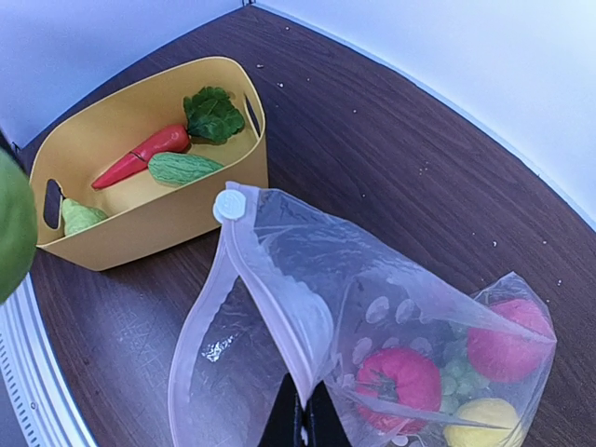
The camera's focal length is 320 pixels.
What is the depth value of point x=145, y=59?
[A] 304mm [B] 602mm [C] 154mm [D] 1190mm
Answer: B
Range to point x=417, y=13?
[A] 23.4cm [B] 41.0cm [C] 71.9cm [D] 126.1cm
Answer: B
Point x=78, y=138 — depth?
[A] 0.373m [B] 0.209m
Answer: A
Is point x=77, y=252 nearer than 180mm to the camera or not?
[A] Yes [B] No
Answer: B
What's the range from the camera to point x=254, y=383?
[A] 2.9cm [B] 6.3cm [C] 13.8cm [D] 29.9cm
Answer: D
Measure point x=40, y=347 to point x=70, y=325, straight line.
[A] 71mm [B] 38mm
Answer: A
